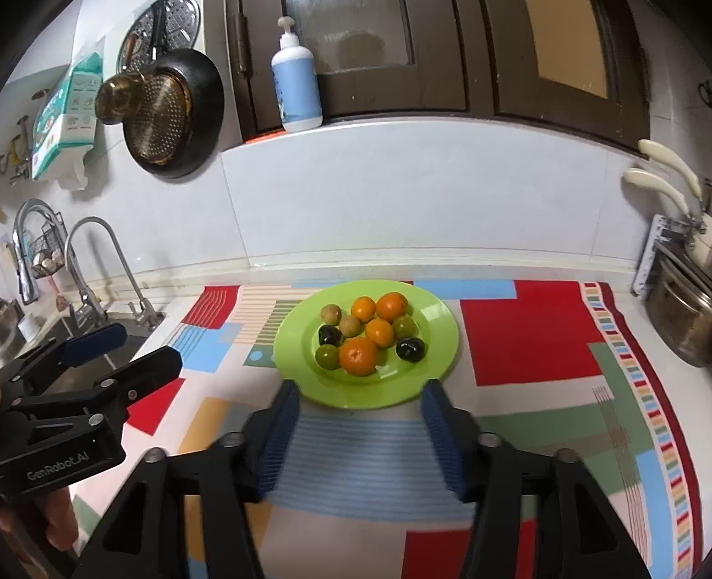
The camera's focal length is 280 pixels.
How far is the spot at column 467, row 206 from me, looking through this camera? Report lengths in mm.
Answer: Around 363 millimetres
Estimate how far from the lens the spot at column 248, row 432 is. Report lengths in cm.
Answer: Around 7.9 centimetres
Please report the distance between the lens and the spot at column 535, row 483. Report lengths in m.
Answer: Around 0.055 metres
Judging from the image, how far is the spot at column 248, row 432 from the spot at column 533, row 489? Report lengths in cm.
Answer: Around 9.3 centimetres
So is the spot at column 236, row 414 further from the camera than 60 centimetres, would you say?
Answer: No
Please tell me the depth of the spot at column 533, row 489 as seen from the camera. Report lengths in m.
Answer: Around 0.056 metres
